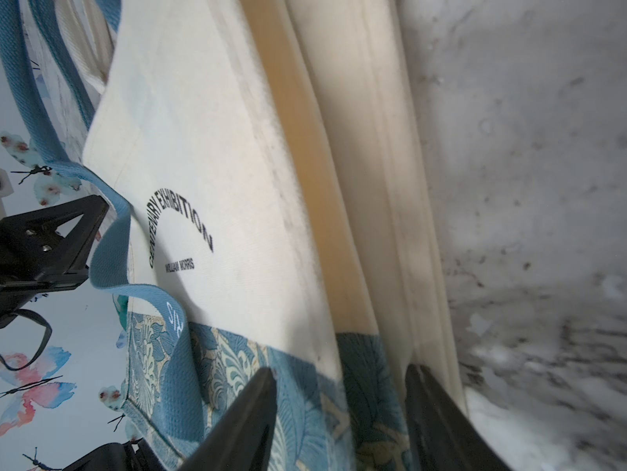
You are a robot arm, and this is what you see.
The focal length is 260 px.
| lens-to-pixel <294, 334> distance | 95 mm |
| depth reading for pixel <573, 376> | 68 mm |
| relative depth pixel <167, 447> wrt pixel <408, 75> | 118 mm |
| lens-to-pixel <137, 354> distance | 253 mm |
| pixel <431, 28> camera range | 70 mm |
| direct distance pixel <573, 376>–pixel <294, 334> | 84 mm |
